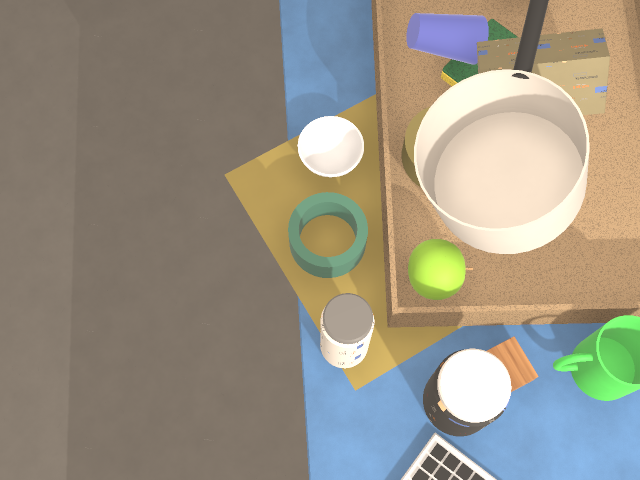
- Taking 170 cm as the threshold, is pixel (381, 251) beyond it from the camera?
[1] Yes [2] No
- 2
- Where along the depth axis is pixel (276, 110), counting from the camera?
[1] 64 cm [2] 37 cm [3] 193 cm [4] 111 cm
- 3
- Tell me the distance from the viewpoint to the pot at (505, 154).
[1] 185 cm [2] 109 cm [3] 316 cm [4] 64 cm
- 2
- Which object, the bowl at (330, 146) or the jar at (346, 330), has more distance to the camera?
[1] the jar [2] the bowl
- 2
